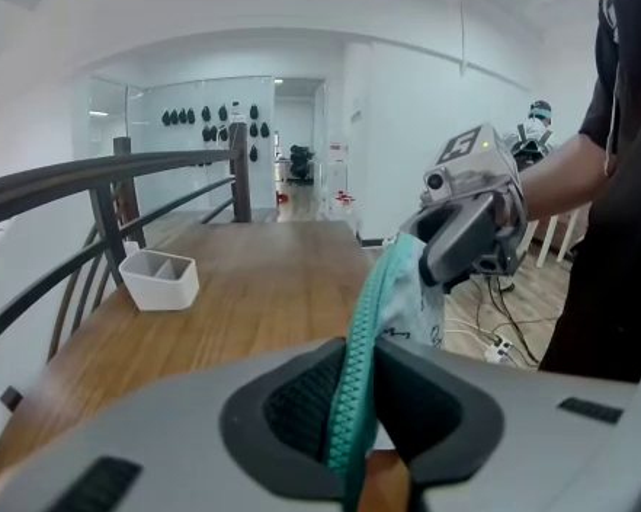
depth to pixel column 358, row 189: 228.8 centimetres
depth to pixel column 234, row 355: 30.3 centimetres
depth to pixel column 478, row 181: 16.3 centimetres
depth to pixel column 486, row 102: 159.8 centimetres
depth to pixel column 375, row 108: 169.2 centimetres
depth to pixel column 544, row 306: 127.9 centimetres
